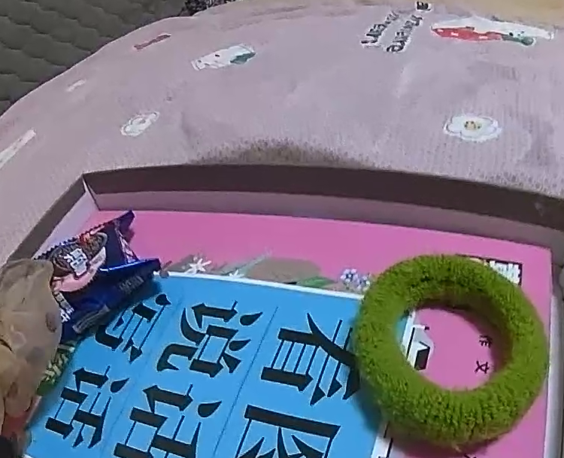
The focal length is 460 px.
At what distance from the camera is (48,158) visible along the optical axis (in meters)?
0.41

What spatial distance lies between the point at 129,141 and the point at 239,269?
0.681ft

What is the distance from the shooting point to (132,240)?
0.894 ft

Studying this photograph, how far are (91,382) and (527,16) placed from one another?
704 mm

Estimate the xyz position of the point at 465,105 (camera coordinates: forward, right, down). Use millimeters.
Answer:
(306, 123, -94)

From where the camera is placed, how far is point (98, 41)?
84.1 cm

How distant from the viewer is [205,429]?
6.50 inches

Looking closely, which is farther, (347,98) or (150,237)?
(347,98)

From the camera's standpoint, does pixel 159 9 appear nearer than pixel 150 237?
No

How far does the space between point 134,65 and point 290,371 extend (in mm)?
523

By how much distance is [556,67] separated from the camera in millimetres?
363

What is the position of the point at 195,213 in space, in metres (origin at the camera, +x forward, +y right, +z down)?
(0.275, -0.051, -0.011)

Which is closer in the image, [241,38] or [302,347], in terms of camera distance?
[302,347]

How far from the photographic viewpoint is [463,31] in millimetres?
479

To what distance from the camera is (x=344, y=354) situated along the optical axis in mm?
177

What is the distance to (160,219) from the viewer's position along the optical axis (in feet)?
0.92

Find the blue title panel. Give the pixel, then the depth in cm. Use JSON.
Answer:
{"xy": [195, 398], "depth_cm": 17.7}

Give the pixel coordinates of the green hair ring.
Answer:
[452,360]

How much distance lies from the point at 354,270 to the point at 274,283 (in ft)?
0.12
